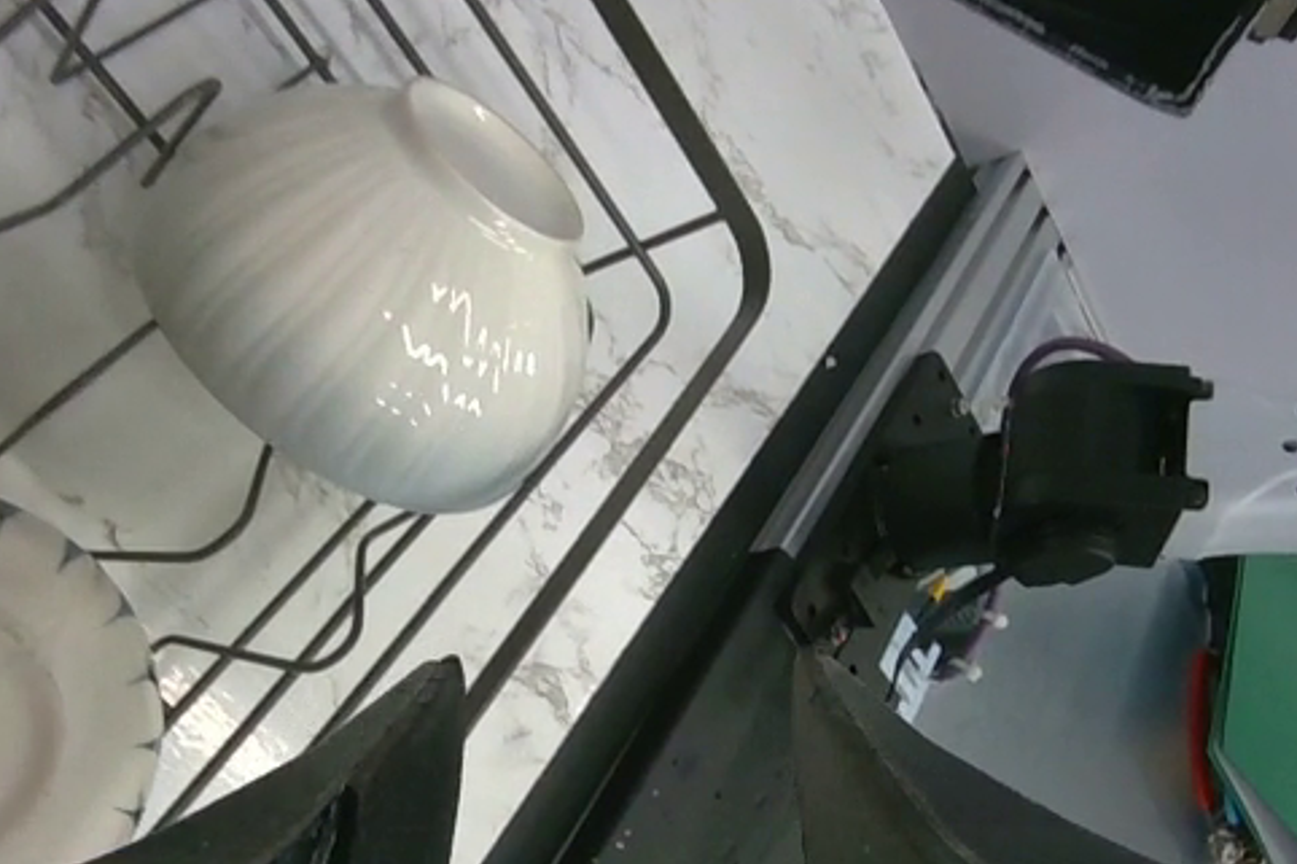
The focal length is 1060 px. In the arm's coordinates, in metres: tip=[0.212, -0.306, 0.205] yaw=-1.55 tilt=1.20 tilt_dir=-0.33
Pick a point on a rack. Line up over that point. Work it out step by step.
Rack: at (63, 4)
Going straight down, the gripper lands at: (176, 710)
Offset right in the picture ≈ -0.047 m
Offset up in the picture ≈ 0.194 m
Picture right, in the arm's axes = (cos(yaw), sin(yaw)) = (cos(-1.55), sin(-1.55)) = (0.021, -1.000)
Picture up, in the arm's axes = (-sin(yaw), cos(yaw)) = (1.000, 0.021)
Move = offset right * picture right + offset up * picture up = -0.047 * (0.021, -1.000) + 0.194 * (1.000, 0.021) = (0.193, 0.051) m
New position = tip + move = (0.212, -0.306) + (0.193, 0.051) = (0.405, -0.255) m
Length of the move = sqrt(0.193^2 + 0.051^2) = 0.200 m
Lined up before moving (within 0.02 m)? 0.200 >= 0.02, so no
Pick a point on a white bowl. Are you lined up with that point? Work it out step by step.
White bowl: at (361, 270)
Going straight down, the gripper lands at: (176, 710)
Offset right in the picture ≈ -0.004 m
Offset up in the picture ≈ 0.089 m
Picture right, in the arm's axes = (cos(yaw), sin(yaw)) = (cos(-1.55), sin(-1.55)) = (0.021, -1.000)
Picture up, in the arm's axes = (-sin(yaw), cos(yaw)) = (1.000, 0.021)
Move = offset right * picture right + offset up * picture up = -0.004 * (0.021, -1.000) + 0.089 * (1.000, 0.021) = (0.089, 0.006) m
New position = tip + move = (0.212, -0.306) + (0.089, 0.006) = (0.301, -0.300) m
Length of the move = sqrt(0.089^2 + 0.006^2) = 0.089 m
Lined up (within 0.02 m)? 0.089 >= 0.02, so no
